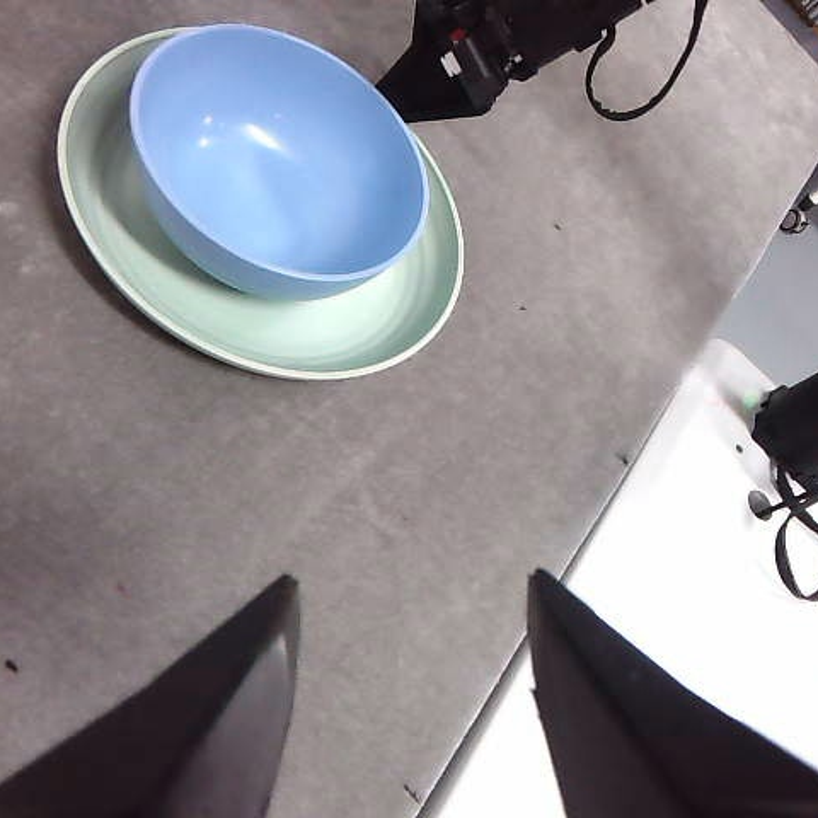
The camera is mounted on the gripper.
- To line up with the gripper, should the blue bowl at (285, 174) travel right or left across the picture?
= right
- Holding the green plate at (360, 331) in place, does the gripper have to shift left to align with it horizontally? Write 1 for yes and 0 for no.
= 1
- To get the blue bowl at (285, 174) to the green plate at (360, 331), which way does it have to go in the frame: down or up?
= down
